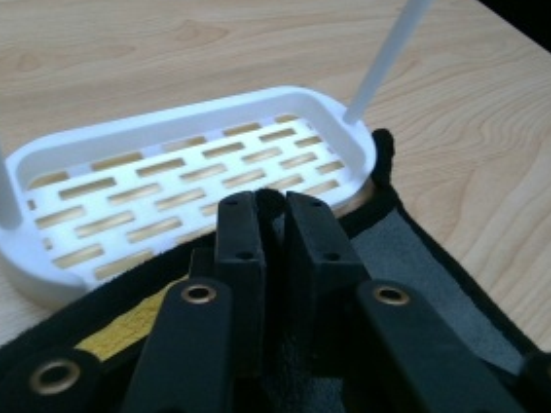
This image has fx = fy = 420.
[request] Which is closer to where the photo was taken from, the surface at 49,10 or the surface at 20,225? Use a full sentence.
[reply] Between the surface at 49,10 and the surface at 20,225, the lens is nearest to the surface at 20,225.
[request] What is the depth value of the surface at 365,137? No need to be exact. Use a full sentence.
[reply] The surface at 365,137 has a depth from the camera of 21 cm.
[request] Could you estimate how far the surface at 326,322 is from the camera? No need to be exact. Use a full sentence.
[reply] The surface at 326,322 sits 8 cm from the camera.
[request] Give me the range from the camera to the surface at 187,61. No need to be exact. Use a full sentence.
[reply] The surface at 187,61 has a depth from the camera of 24 cm.
[request] depth of the surface at 189,65
No need to be exact. Use a full sentence.
[reply] The camera sees the surface at 189,65 at a depth of 24 cm.
